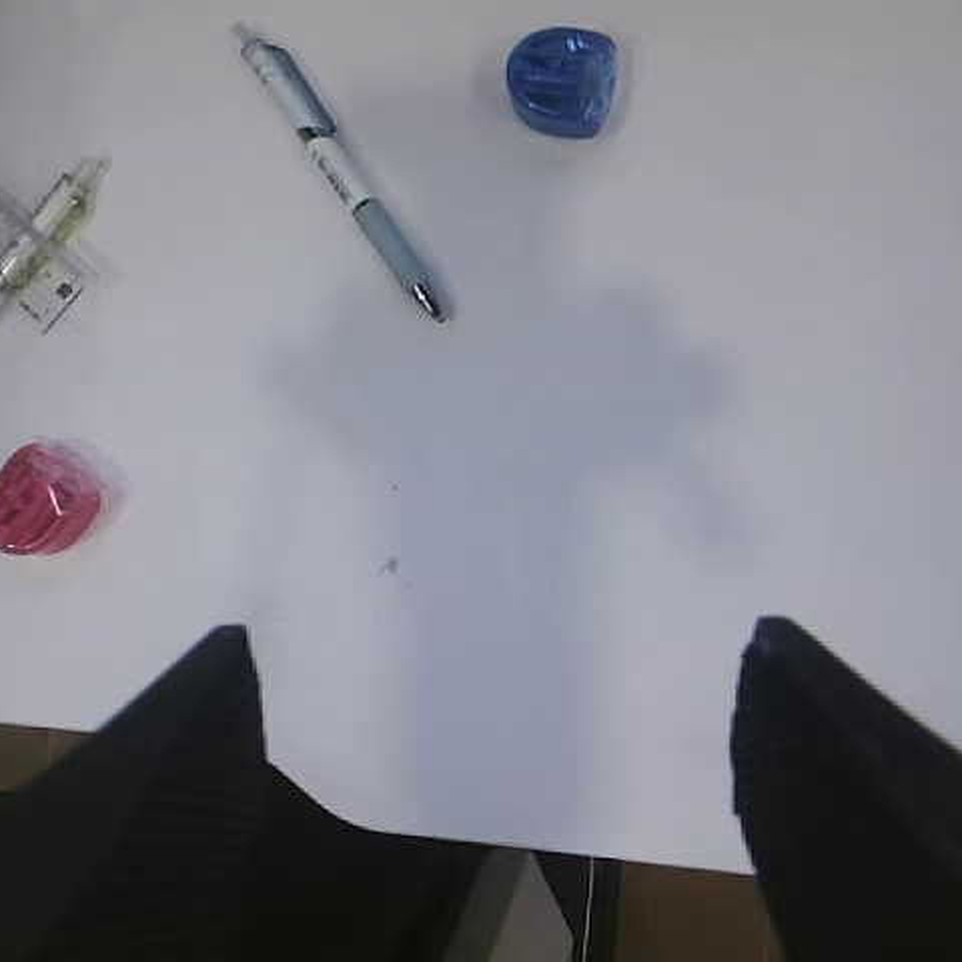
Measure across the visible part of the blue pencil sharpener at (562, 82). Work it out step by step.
Physical size: about 4.0 cm
Edges: (508, 82), (614, 82)
Size in the image = 614 - 508 = 106 px
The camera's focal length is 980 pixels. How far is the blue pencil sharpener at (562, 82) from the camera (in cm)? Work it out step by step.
Distance = focal length * physical size / size in the image = 980 * 4.0 / 106 = 37.0 cm
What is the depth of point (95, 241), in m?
0.406
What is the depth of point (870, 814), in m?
0.083
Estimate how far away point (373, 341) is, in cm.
38.5
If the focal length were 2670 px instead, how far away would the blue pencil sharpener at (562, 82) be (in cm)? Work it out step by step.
Distance = focal length * physical size / size in the image = 2670 * 4.0 / 106 = 100.8 cm
